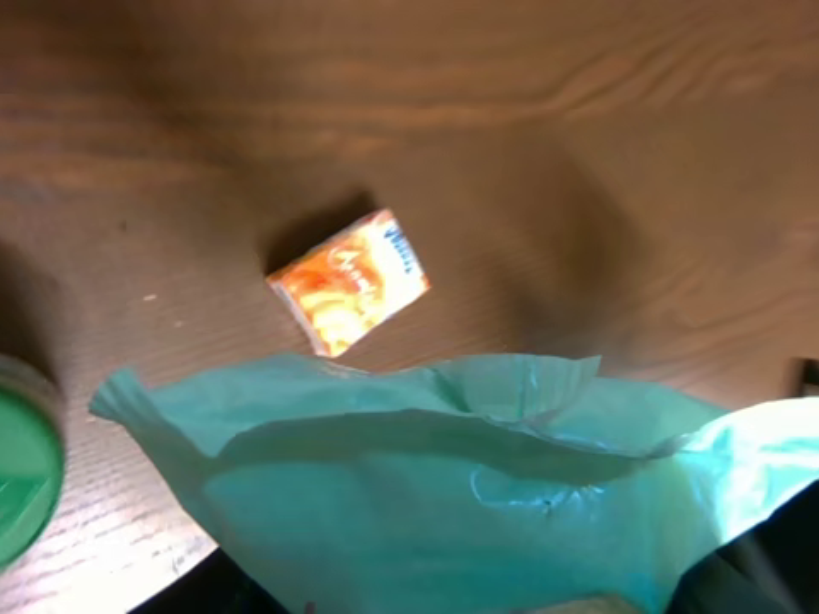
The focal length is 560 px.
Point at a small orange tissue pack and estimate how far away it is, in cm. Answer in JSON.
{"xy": [357, 280], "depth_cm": 30.9}
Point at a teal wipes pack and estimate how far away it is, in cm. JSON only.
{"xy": [379, 505], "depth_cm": 7.1}
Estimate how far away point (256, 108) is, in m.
0.303
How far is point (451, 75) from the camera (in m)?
0.378
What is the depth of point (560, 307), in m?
0.452
